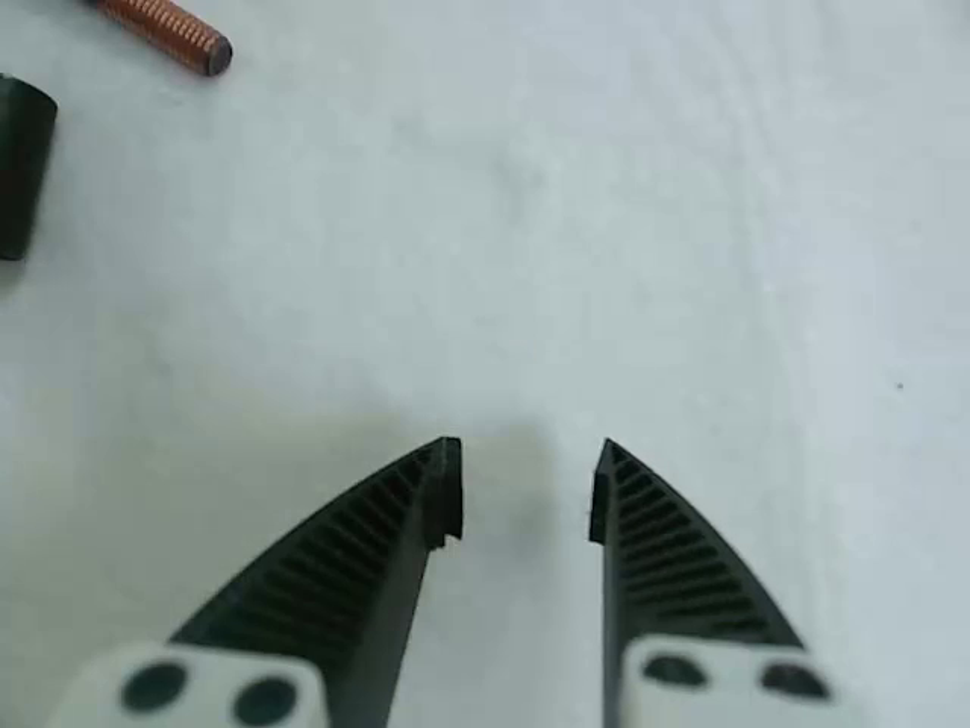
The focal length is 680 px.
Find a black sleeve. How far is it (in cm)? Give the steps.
Pixel: (23, 166)
Endpoints: (28, 84), (28, 249)
Size in pixels = 249 - 84 = 165 px
Real size ≈ 3.5 cm
Distance from the camera = focal length × real size / size in pixels = 680 × 3.5 / 165 = 14.4 cm
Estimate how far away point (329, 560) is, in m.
0.10
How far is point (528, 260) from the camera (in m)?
0.15
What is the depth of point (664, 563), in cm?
9.8
